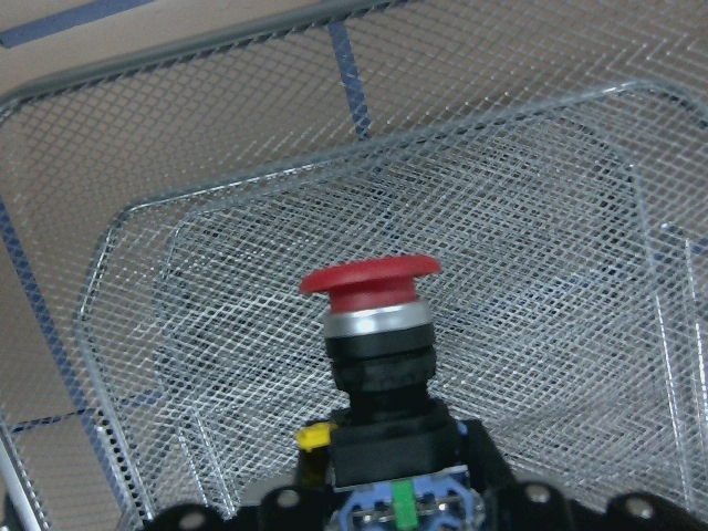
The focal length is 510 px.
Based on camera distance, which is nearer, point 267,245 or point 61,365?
point 267,245

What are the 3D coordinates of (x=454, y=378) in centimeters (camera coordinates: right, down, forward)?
(5.8, 6.7, 30.5)

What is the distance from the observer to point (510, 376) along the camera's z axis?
30.0 centimetres

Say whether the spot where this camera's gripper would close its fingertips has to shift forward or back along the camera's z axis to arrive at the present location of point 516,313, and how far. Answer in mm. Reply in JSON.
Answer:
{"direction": "forward", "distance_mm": 140}

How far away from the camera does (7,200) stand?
0.326 metres

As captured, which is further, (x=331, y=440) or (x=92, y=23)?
(x=92, y=23)

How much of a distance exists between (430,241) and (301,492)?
209 mm

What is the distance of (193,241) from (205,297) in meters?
0.036

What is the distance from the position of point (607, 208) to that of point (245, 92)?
0.736 feet

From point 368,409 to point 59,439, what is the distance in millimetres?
317

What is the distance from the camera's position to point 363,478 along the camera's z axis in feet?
0.432

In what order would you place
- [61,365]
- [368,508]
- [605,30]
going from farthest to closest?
1. [61,365]
2. [605,30]
3. [368,508]

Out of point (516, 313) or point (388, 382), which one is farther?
point (516, 313)

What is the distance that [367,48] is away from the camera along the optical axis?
0.988 ft

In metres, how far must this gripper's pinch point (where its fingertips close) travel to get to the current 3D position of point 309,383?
0.157

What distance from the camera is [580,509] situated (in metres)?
0.115

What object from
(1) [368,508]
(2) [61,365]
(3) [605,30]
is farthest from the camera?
(2) [61,365]

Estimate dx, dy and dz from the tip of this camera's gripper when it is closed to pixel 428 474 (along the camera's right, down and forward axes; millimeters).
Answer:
(7, -4, -28)

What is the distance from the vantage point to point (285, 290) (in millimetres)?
312

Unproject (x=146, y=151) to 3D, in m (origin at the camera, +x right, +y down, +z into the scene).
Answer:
(-0.129, -0.071, 0.316)

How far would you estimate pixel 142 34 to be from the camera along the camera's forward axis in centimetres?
30.3

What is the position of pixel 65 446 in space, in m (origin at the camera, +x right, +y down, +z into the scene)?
(-0.205, 0.128, 0.361)

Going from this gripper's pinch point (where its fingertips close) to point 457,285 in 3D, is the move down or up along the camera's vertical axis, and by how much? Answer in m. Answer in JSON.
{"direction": "up", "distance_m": 0.046}

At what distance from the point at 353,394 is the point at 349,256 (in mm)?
176

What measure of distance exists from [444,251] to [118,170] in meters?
0.206

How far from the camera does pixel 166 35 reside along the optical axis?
303mm

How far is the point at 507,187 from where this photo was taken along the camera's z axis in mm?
302
